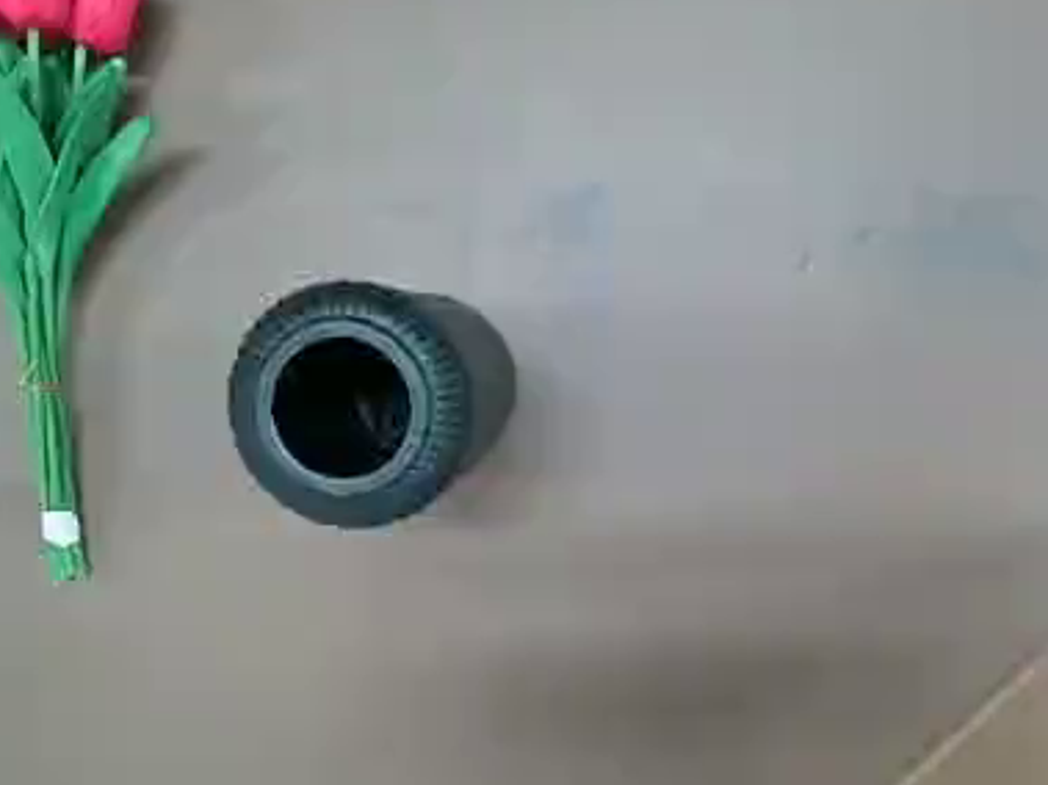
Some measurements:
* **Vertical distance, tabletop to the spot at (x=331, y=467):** 189 mm
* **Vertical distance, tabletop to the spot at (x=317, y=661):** 0 mm
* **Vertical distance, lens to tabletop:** 590 mm
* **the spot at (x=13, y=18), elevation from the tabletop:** 75 mm
